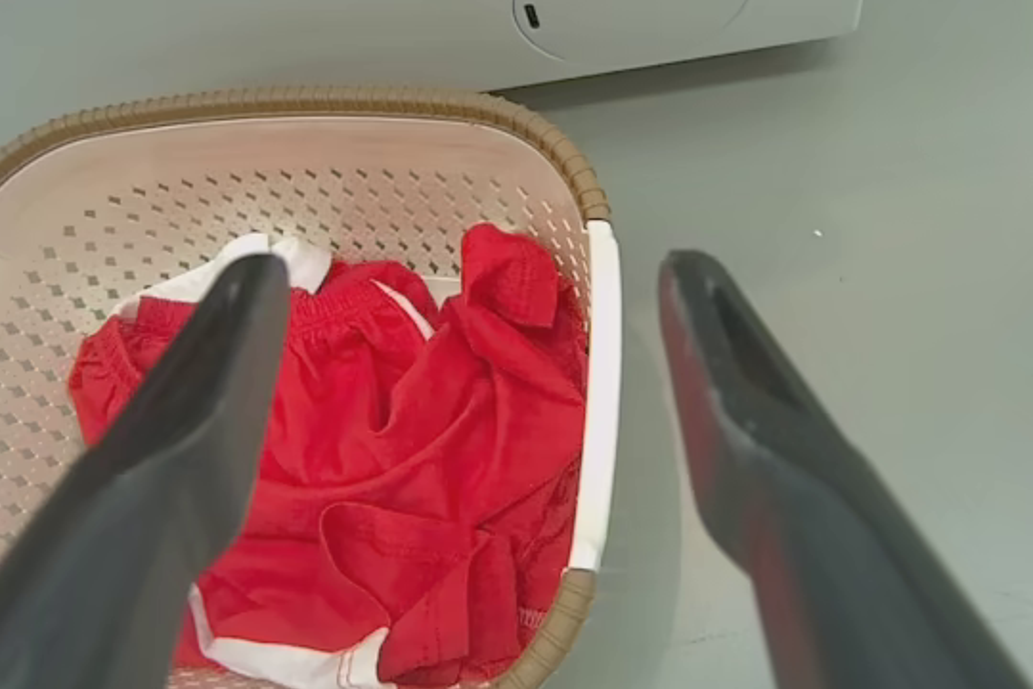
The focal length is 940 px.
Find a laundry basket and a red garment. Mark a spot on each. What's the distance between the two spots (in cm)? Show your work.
Laundry basket: pixel (364, 171), depth ≈ 39.7 cm
Red garment: pixel (406, 534), depth ≈ 36.9 cm
Offset in the image plane ≈ 14.7 cm
Depth offset = 39.7 − 36.9 = 2.8 cm
Straight-line distance = √(offset in the image plane² + depth offset²) = √(14.7² + 2.8²) = 15.0 cm
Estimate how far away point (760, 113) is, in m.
0.48
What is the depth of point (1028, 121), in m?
0.44
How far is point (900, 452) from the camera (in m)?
0.40
